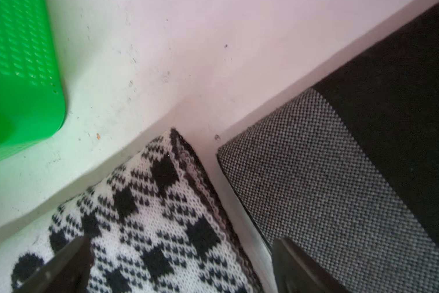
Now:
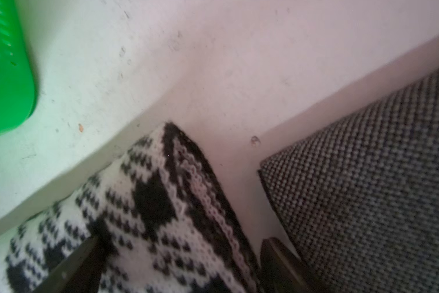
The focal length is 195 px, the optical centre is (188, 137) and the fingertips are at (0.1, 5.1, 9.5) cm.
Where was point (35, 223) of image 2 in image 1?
[72, 202]
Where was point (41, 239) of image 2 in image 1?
[79, 210]
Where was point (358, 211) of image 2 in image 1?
[268, 169]
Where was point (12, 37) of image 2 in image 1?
[53, 74]
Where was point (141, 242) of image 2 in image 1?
[155, 199]
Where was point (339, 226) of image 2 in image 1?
[260, 179]
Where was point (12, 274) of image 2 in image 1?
[54, 239]
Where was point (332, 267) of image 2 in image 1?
[258, 206]
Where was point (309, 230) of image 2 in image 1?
[243, 183]
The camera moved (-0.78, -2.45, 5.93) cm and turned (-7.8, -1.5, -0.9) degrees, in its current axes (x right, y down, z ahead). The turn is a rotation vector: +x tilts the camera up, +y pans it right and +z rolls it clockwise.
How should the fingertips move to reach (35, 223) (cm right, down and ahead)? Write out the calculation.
Same point in image 1: (72, 202)
Lens distortion: small
Corrected for the turn = (72, 202) rotated by (7.8, 1.5, 0.9) degrees = (82, 171)
Disparity in y = 171 - 223 = -52 px
Pixels from centre = 171 - 137 = 34 px
Depth = (focal length * move down - pixels from centre * move ahead) / disparity = (195 * (-2.45) - 34 * 5.93) / (-52) = (-477.75 - 201.62) / (-52) = -679.37 / (-52) = 13.1 cm
Right of the camera: about -10.3 cm
Down from the camera: about 5.4 cm
Offset = (right, down, depth) - fingertips = (-10.3, 5.4, 13.1) - (0.1, 5.1, 9.5) = (-10.4, 0.3, 3.6) cm
Between the fingers? no
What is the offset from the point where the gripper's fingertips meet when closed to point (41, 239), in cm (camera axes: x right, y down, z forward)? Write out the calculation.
Same point in image 1: (79, 210)
Lens distortion: small
Corrected for the turn = (79, 210) rotated by (7.8, 1.5, 0.9) degrees = (89, 179)
Disparity in y = 179 - 239 = -60 px
Pixels from centre = 179 - 137 = 42 px
Depth = (focal length * move down - pixels from centre * move ahead) / disparity = (195 * (-2.45) - 42 * 5.93) / (-60) = (-477.75 - 249.06) / (-60) = -726.81 / (-60) = 12.1 cm
Right of the camera: about -9.1 cm
Down from the camera: about 5.9 cm
Offset = (right, down, depth) - fingertips = (-9.1, 5.9, 12.1) - (0.1, 5.1, 9.5) = (-9.2, 0.8, 2.6) cm
Between the fingers? no
